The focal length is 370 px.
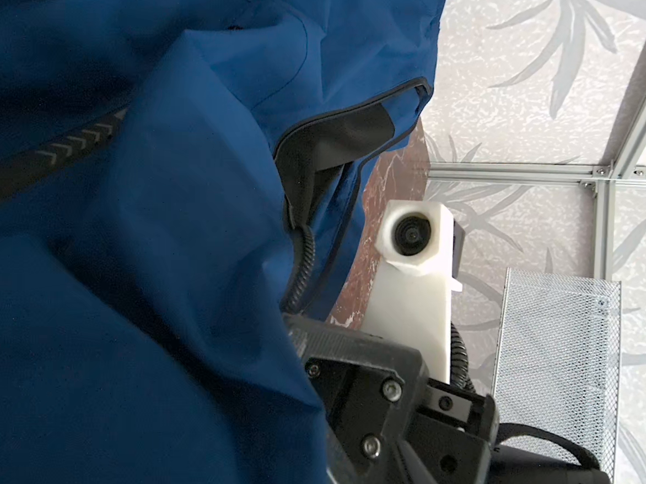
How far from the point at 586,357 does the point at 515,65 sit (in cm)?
51.8

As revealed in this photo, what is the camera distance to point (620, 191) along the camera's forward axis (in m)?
0.823

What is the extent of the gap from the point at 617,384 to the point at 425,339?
699 millimetres

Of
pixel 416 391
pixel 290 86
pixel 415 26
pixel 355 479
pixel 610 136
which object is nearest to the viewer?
pixel 355 479

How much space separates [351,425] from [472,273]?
799 millimetres

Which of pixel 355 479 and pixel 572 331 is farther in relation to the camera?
pixel 572 331

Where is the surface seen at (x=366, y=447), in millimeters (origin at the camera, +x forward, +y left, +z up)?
(138, -16, -72)

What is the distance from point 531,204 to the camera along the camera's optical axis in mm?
880

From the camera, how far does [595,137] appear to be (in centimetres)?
77.2

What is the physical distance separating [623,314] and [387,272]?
30.68 inches

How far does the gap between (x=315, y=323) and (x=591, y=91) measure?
0.791 m

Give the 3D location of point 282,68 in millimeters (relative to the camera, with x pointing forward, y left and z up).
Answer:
(221, 25, 96)

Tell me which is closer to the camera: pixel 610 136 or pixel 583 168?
pixel 610 136

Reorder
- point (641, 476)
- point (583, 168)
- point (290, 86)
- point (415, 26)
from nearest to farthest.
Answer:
1. point (290, 86)
2. point (415, 26)
3. point (641, 476)
4. point (583, 168)

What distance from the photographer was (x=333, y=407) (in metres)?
0.147

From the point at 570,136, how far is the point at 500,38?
282mm

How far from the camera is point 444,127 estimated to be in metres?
0.858

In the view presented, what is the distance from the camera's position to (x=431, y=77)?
0.483 metres

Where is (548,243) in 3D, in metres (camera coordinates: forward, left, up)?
(0.835, -0.495, -0.003)

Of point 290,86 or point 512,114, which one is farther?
point 512,114

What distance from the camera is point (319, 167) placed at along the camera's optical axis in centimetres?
37.8

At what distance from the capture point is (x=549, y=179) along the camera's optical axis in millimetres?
868

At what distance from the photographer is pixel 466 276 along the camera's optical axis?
0.872 m
